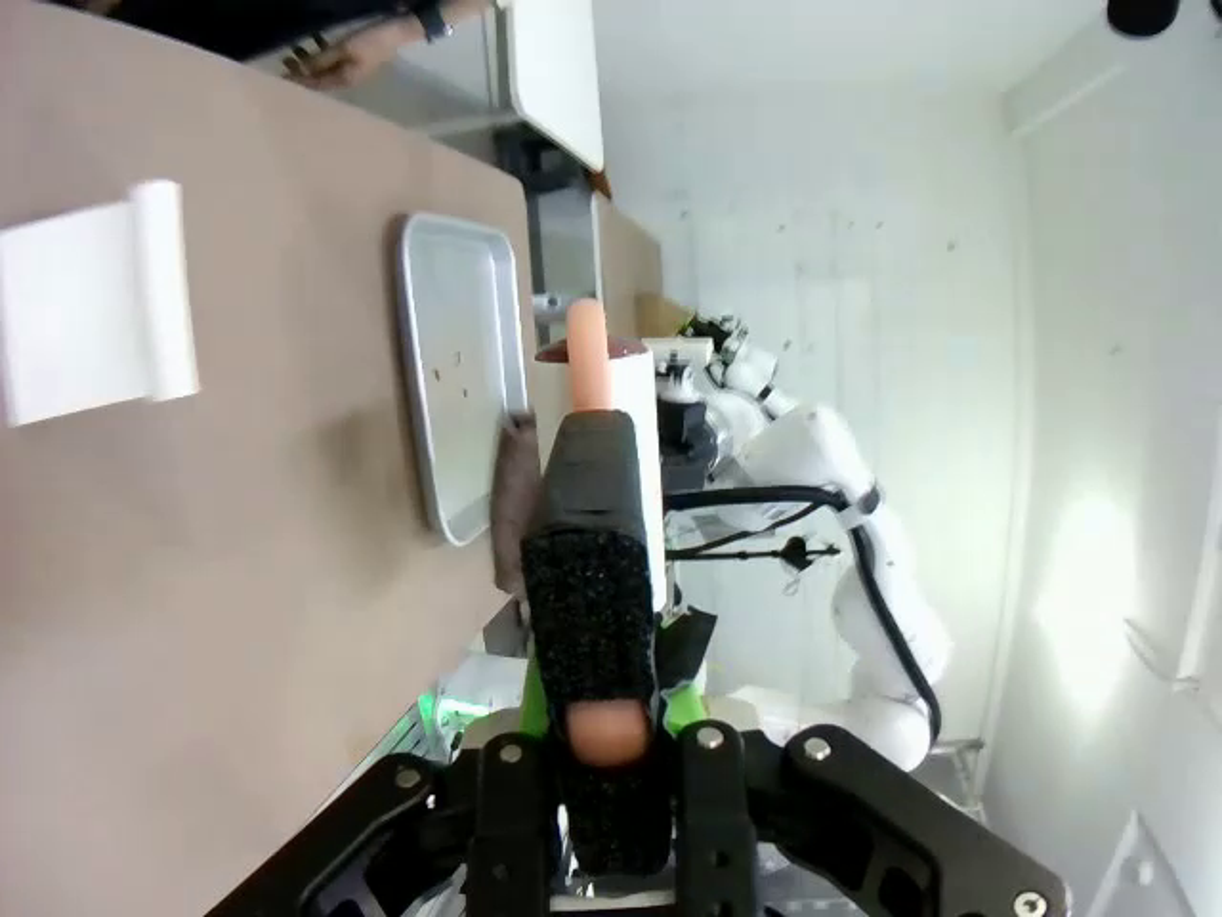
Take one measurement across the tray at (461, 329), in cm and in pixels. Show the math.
Physical size ≈ 37.3 cm
Edge pixels: (451, 219), (478, 535)
Apparent size = sqrt((478 - 451)^2 + (535 - 219)^2) = 317 px
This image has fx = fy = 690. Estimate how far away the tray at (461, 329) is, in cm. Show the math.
Distance from the camera = focal length * physical size / apparent size = 690 * 37.3 / 317 = 81.2 cm
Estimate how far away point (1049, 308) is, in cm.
307.1
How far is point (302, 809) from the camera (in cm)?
48.4
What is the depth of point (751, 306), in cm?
390.7
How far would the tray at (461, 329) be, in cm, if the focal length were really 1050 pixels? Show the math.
Distance from the camera = focal length * physical size / apparent size = 1050 * 37.3 / 317 = 123.5 cm
